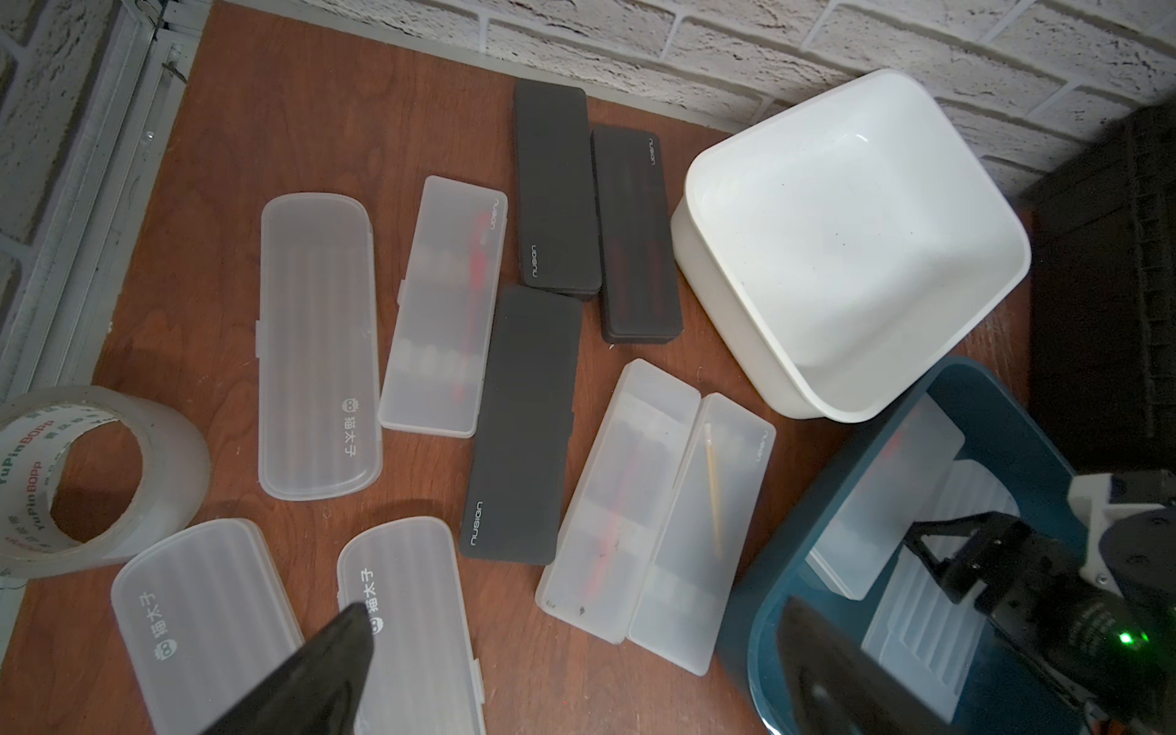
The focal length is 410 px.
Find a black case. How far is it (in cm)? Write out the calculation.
Location: (524, 417)
Endpoints: (479, 419), (570, 433)
Size in the image = √((570 - 479)² + (433 - 419)²) = 92 px
Real size ≈ 7.0 cm
Depth = focal length × real size / size in the image = 410 × 7.0 / 92 = 31.2 cm
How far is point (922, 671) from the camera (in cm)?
34.9
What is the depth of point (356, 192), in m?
0.344
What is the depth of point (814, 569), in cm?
34.8
